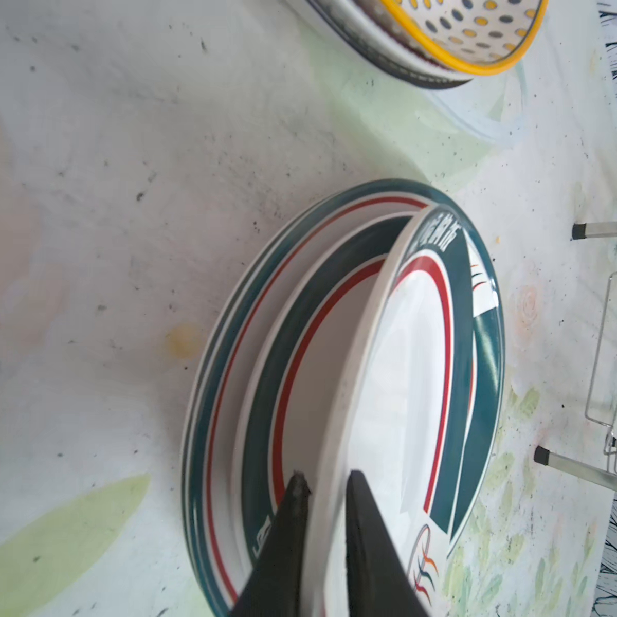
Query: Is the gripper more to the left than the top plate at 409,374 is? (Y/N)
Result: Y
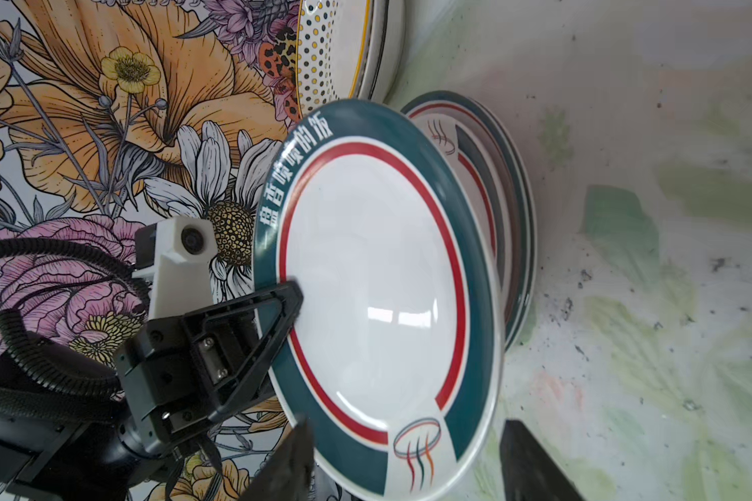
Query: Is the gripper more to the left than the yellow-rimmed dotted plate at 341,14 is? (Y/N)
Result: N
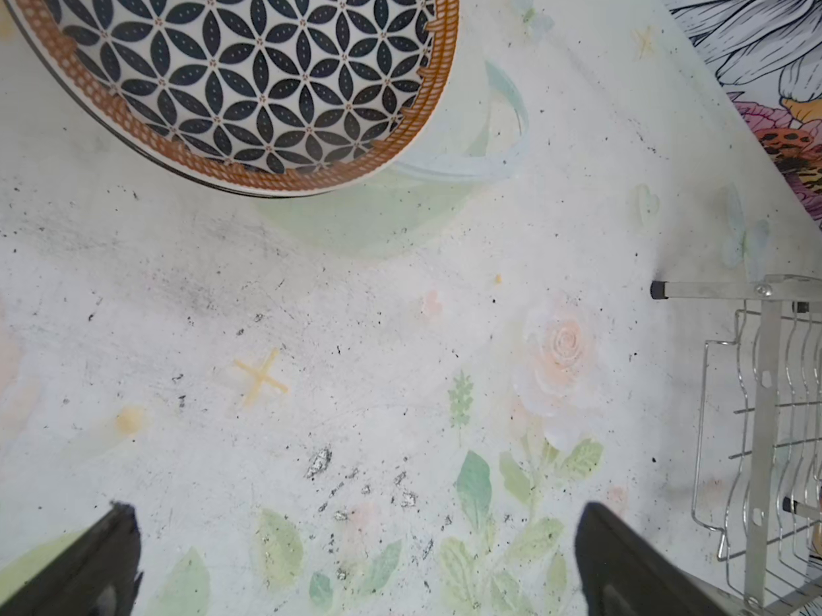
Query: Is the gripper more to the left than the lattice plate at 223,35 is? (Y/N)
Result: N
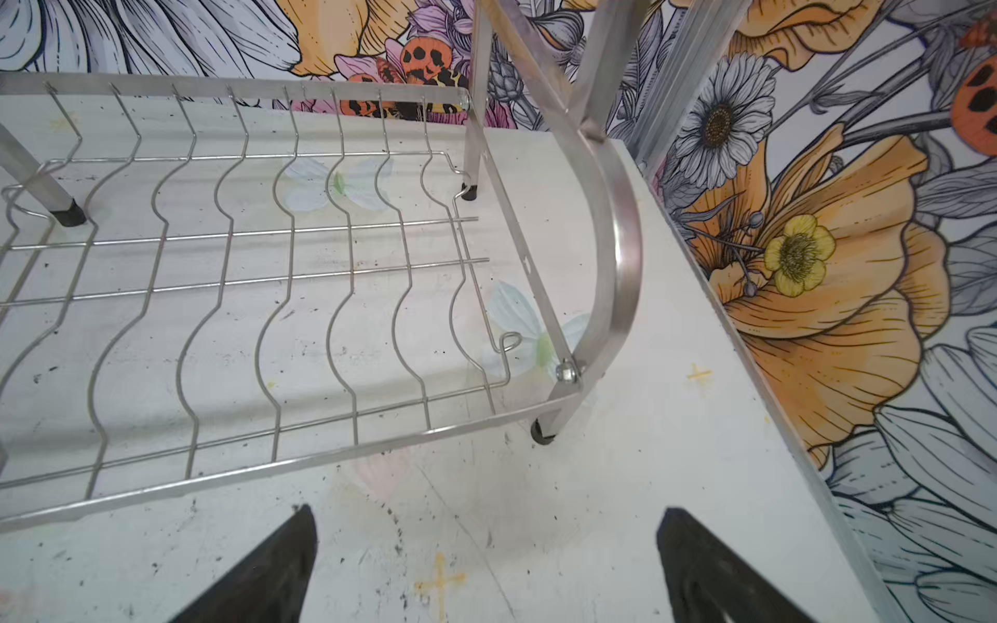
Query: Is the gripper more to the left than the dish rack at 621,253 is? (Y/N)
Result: Y
